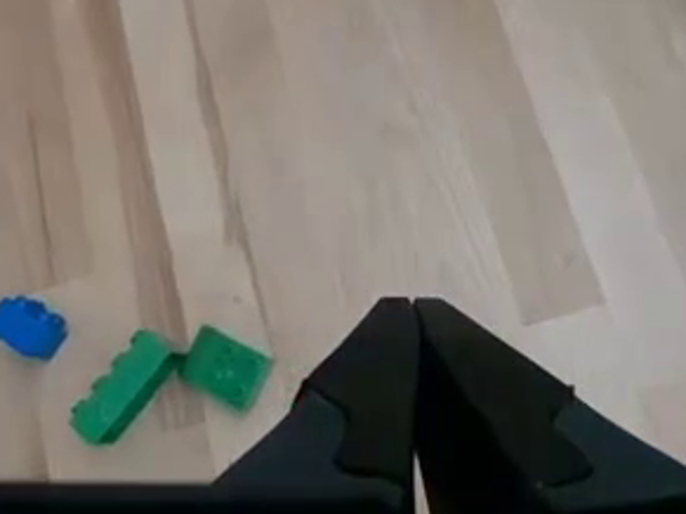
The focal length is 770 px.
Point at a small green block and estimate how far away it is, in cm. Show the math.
Pixel: (144, 364)
Edges: (83, 438), (165, 340)
Apparent size = √((165 − 83)² + (438 − 340)²) = 128 px
Real size ≈ 6.7 cm
Depth = focal length × real size / apparent size = 770 × 6.7 / 128 = 40.3 cm
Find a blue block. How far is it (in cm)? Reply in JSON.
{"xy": [24, 324], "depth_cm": 42.2}
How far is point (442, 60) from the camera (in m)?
0.478
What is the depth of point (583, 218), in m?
0.444
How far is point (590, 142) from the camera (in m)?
0.457
